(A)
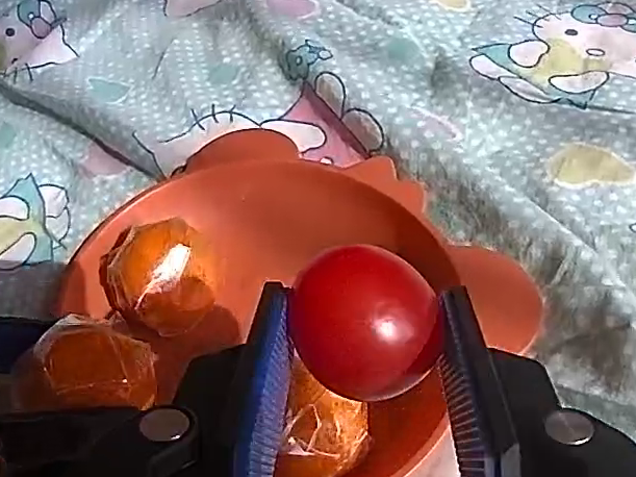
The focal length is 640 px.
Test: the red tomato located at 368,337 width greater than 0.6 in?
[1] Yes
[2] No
[1] Yes
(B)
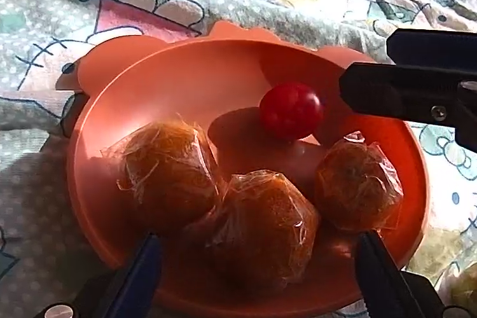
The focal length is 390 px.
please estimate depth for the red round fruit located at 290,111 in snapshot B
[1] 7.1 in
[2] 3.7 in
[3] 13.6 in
[1] 7.1 in
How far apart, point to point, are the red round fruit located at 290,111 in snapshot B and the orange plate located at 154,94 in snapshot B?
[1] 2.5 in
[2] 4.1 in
[1] 2.5 in
